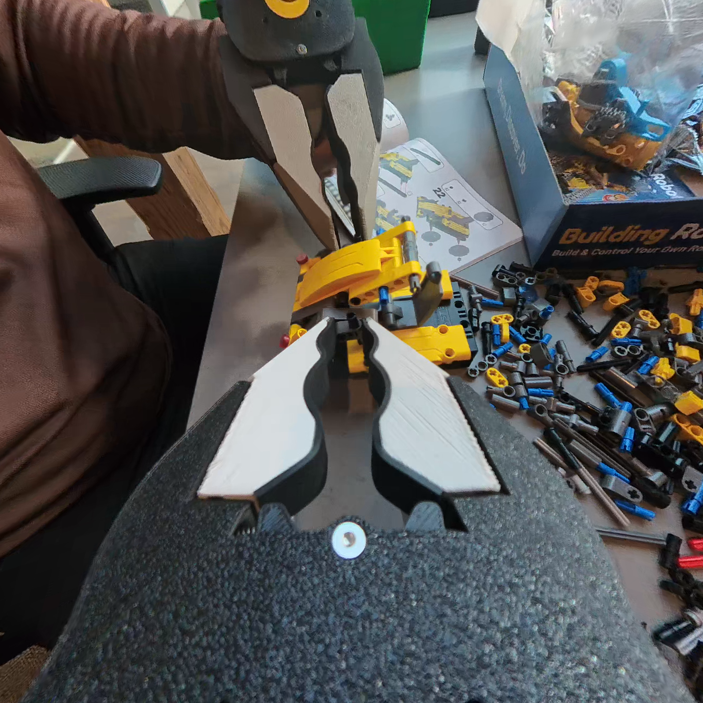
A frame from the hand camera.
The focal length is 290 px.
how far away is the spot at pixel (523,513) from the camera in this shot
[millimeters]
roughly 60 mm
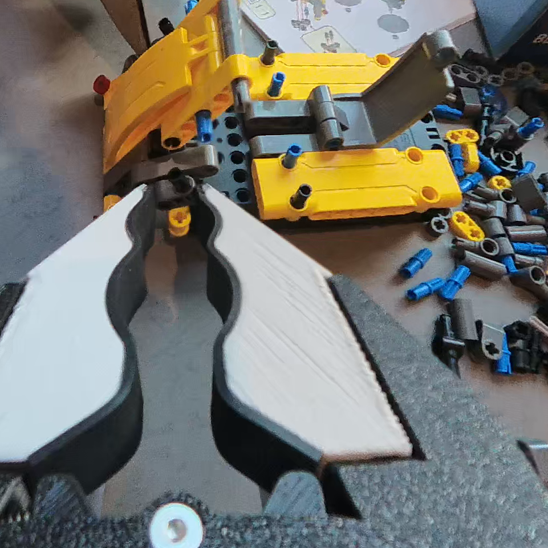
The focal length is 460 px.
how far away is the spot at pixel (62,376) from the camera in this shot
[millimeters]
roughly 70 mm
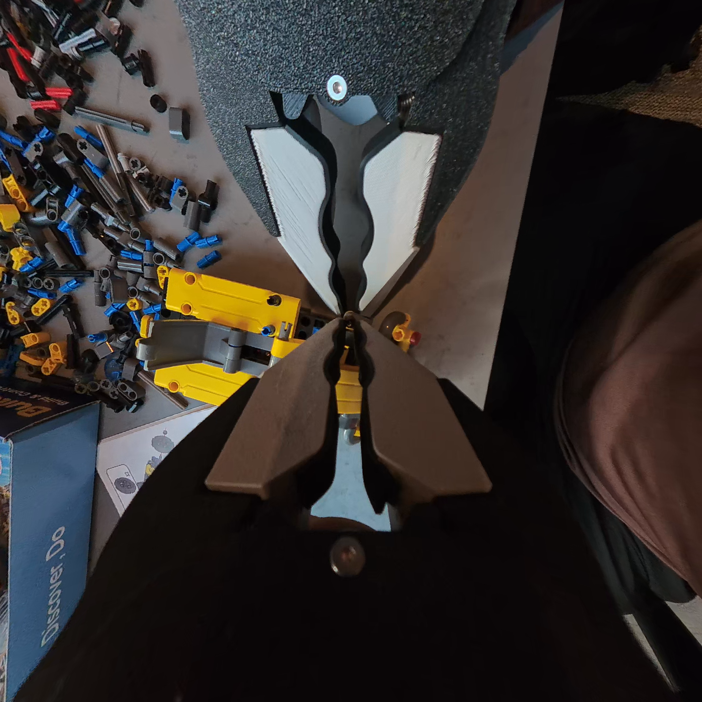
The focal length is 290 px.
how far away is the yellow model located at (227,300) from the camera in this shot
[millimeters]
roughly 160 mm
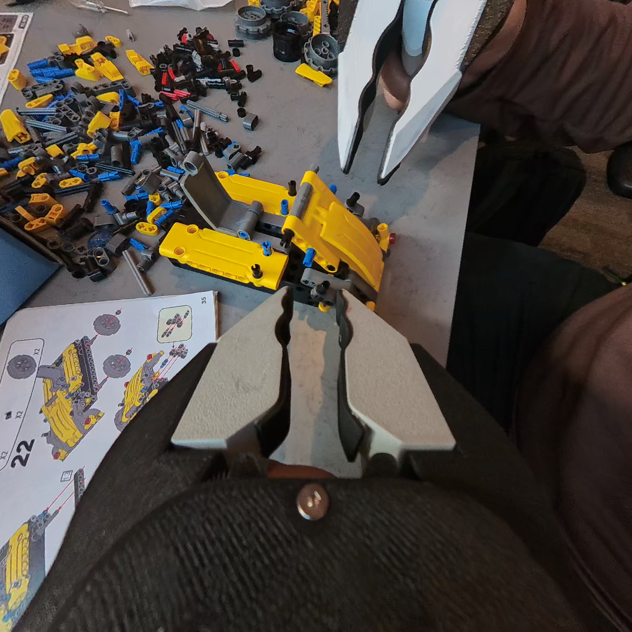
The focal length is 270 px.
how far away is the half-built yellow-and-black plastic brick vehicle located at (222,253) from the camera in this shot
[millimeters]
roughly 158 mm
